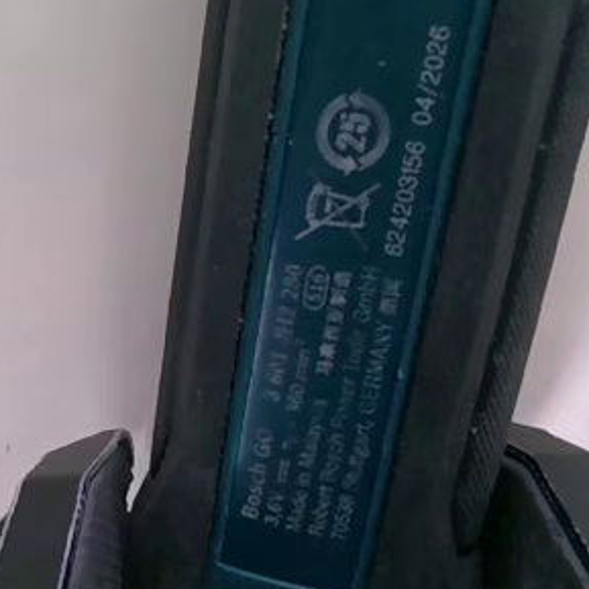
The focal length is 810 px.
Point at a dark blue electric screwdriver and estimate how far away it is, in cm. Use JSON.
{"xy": [404, 64], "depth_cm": 6.2}
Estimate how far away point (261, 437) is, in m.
0.07
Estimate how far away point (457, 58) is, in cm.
6.2
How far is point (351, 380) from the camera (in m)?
0.07
